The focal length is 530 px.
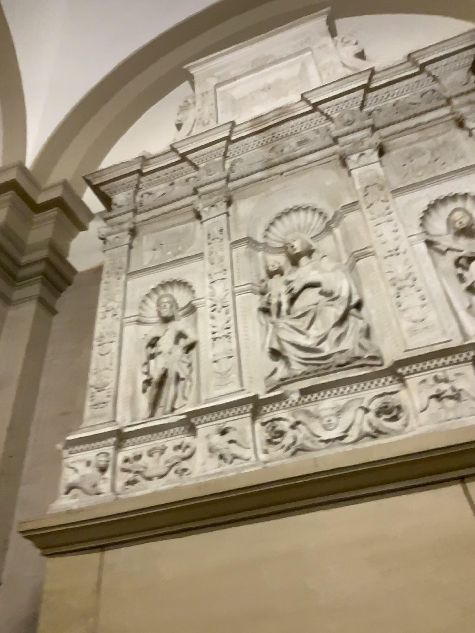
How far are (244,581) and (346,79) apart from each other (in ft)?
8.46

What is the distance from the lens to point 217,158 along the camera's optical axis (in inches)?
119

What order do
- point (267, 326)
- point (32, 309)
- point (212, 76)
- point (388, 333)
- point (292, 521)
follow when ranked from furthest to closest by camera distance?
point (212, 76), point (32, 309), point (267, 326), point (388, 333), point (292, 521)

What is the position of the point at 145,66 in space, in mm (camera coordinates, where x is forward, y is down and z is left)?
(4023, -1878, 699)

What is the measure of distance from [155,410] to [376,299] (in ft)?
3.34

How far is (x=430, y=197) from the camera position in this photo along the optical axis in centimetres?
238

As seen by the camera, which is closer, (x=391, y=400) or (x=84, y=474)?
(x=391, y=400)

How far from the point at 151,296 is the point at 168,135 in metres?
1.20

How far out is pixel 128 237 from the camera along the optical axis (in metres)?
2.93

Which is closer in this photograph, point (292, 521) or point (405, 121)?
point (292, 521)

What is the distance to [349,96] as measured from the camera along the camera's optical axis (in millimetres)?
2912

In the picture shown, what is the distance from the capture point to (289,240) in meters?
2.54

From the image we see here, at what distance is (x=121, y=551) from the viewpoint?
1809 millimetres

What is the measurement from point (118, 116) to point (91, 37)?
562 mm

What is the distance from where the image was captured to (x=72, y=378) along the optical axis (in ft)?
8.91

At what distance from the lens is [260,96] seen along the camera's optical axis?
327cm

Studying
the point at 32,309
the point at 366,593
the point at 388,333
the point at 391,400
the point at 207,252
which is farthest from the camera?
the point at 32,309

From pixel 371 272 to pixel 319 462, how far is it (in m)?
0.91

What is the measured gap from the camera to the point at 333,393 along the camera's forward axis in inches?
75.9

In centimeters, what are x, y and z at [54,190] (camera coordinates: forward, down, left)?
(333, -78, 115)

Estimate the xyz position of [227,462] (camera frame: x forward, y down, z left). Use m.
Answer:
(1.88, 0.52, 0.04)

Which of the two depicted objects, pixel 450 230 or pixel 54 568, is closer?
pixel 54 568

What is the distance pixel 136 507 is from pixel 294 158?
1.93m
